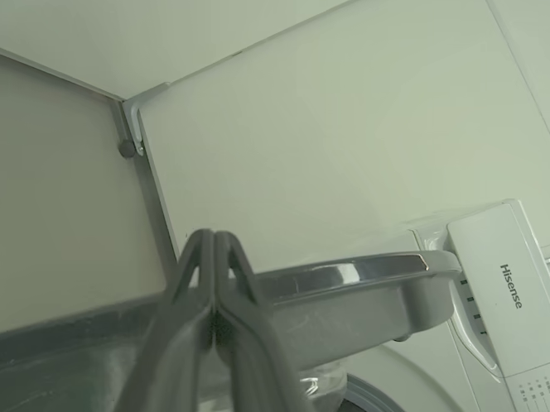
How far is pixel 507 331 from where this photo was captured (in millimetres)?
487

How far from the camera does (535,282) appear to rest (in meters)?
0.487

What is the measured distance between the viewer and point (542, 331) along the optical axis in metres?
0.479

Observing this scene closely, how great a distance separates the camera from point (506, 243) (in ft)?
1.625

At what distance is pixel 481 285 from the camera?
0.497 meters

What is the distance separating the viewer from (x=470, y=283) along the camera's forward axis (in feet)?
1.635
